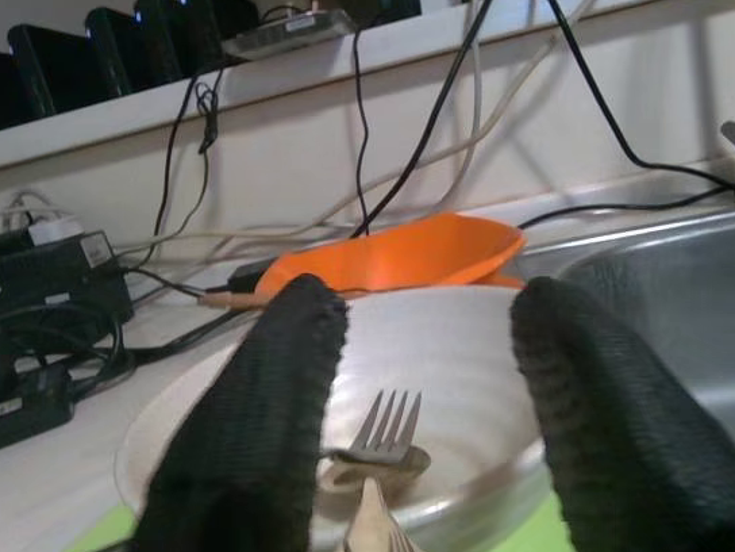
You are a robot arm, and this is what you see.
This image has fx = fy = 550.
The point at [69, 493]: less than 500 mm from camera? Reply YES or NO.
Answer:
YES
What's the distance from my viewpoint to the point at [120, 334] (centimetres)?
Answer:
Depth: 46.6 cm.
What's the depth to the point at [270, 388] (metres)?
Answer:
Depth: 0.069 m.
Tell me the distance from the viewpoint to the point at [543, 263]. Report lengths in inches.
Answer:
Roughly 18.7 in from the viewpoint.
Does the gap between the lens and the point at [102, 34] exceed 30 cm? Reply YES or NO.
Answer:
YES
